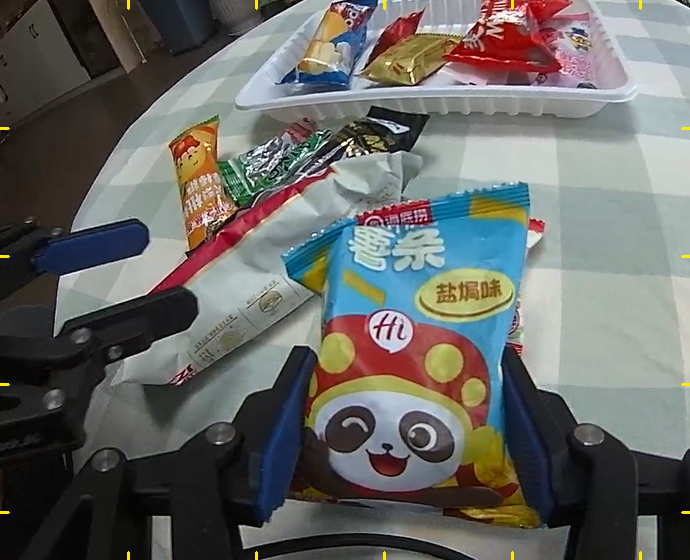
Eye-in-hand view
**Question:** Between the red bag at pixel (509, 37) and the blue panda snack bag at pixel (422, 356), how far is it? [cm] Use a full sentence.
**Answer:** distance from the blue panda snack bag at pixel (422, 356) to the red bag at pixel (509, 37) is roughly 21.2 cm

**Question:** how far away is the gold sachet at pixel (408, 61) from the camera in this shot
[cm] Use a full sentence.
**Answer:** In camera coordinates, the gold sachet at pixel (408, 61) has a depth of 24.9 cm.

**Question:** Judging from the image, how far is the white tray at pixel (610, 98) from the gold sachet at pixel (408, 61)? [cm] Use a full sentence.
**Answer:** As the crow flies, the white tray at pixel (610, 98) to the gold sachet at pixel (408, 61) is 13.7 cm.

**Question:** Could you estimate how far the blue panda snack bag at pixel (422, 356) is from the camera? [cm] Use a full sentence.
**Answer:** The blue panda snack bag at pixel (422, 356) is at a depth of 9.8 cm.

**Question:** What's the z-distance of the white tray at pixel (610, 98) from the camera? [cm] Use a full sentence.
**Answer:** The range from the camera to the white tray at pixel (610, 98) is 16.7 cm.

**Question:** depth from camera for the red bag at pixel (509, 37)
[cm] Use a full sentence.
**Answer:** The distance between the lens and the red bag at pixel (509, 37) is 20.4 cm.

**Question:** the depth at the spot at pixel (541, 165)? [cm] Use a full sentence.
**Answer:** The spot at pixel (541, 165) appears at a camera distance of 19.1 cm.

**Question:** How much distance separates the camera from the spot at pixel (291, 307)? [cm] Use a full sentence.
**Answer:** In this image, the depth of the spot at pixel (291, 307) is roughly 18.0 cm.

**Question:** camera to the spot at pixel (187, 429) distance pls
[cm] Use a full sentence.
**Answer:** In camera coordinates, the spot at pixel (187, 429) has a depth of 16.8 cm.

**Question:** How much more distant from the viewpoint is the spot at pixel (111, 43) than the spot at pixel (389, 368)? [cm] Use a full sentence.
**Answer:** Behind the spot at pixel (389, 368), at a greater camera distance, sits the spot at pixel (111, 43), by 207.9 cm.

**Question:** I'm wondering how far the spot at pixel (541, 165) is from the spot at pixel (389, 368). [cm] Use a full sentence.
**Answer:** Measured point to point, the spot at pixel (389, 368) and the spot at pixel (541, 165) are 15.3 cm apart.

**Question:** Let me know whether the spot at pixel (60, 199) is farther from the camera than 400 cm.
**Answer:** Nope

